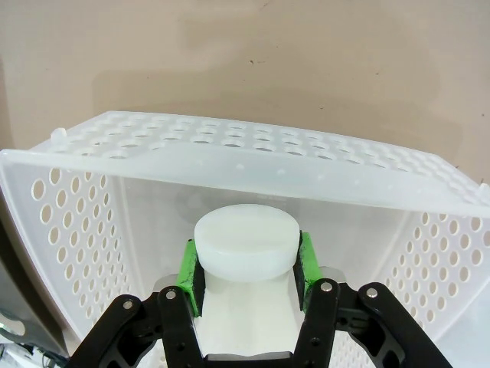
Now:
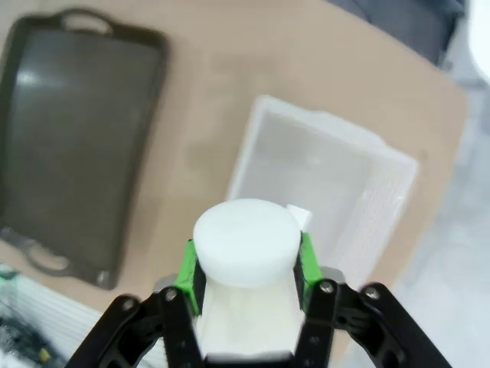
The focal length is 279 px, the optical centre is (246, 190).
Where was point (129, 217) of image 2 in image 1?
[42, 290]
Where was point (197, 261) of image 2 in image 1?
on the gripper
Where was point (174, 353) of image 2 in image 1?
on the gripper
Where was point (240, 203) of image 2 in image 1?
moved
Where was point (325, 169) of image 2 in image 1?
[294, 206]
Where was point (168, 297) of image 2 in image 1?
on the gripper
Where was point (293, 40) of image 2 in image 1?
out of view
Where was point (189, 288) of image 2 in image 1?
on the gripper
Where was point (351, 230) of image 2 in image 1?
hidden
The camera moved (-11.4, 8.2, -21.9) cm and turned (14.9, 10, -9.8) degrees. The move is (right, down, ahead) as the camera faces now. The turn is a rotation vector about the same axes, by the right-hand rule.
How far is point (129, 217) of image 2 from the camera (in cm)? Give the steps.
In image 1: (42, 290)
Lens distortion: too large to triangulate
Depth: about 38.3 cm
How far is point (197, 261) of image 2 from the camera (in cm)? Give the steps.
In image 1: it moves with the camera, so can't triangulate
Depth: about 12.8 cm
